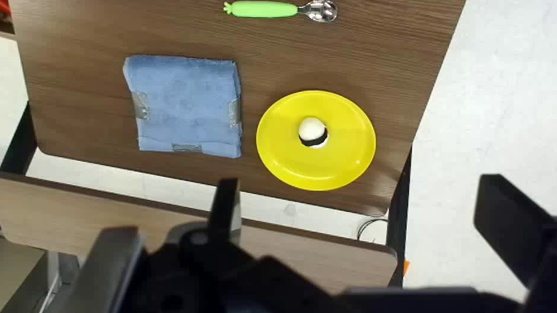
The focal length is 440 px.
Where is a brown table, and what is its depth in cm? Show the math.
Position in the image: (142, 6)
Opposite edges: (14, 15), (435, 81)
Apparent span = sqrt((435 - 14)**2 + (81 - 15)**2) = 426 px
Physical span ~ 61.2 cm
Distance = focal length * physical span / apparent span = 440 * 61.2 / 426 = 63.2 cm
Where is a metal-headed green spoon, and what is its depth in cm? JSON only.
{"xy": [277, 9], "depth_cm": 57.2}
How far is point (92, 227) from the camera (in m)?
0.686
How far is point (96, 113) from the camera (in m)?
0.715
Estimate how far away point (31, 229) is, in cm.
70.8
